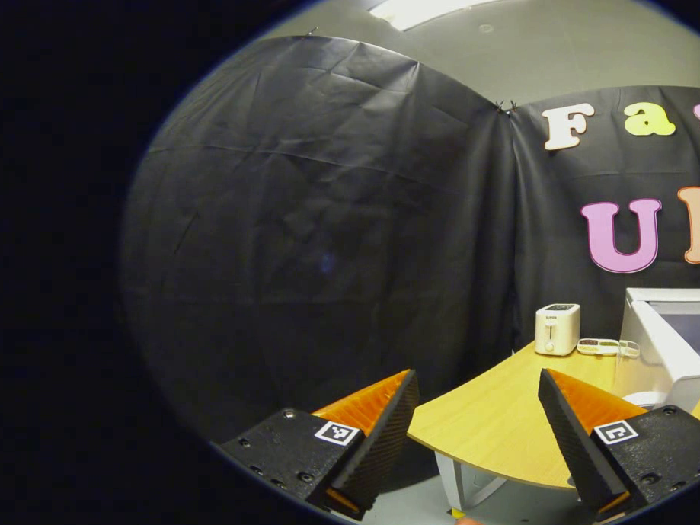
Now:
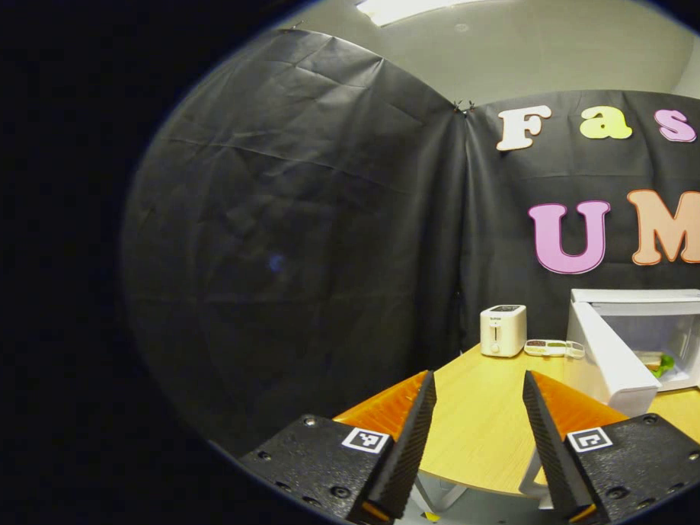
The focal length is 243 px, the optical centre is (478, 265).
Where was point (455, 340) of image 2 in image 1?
[508, 340]
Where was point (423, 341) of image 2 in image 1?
[478, 341]
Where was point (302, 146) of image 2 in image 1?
[354, 152]
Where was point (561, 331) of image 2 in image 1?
[615, 330]
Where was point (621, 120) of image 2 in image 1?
[664, 116]
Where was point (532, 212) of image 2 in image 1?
[584, 211]
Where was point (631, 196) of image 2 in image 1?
[681, 194]
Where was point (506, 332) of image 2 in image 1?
[561, 331]
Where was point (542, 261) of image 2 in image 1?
[596, 260]
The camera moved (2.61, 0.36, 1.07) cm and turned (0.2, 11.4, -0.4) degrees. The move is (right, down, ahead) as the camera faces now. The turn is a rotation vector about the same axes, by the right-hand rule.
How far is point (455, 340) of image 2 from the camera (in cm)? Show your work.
In image 1: (508, 340)
Lens distortion: too large to triangulate
Depth ≈ 99.6 cm
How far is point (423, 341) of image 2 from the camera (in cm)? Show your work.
In image 1: (478, 341)
Lens distortion: too large to triangulate
Depth ≈ 82.1 cm
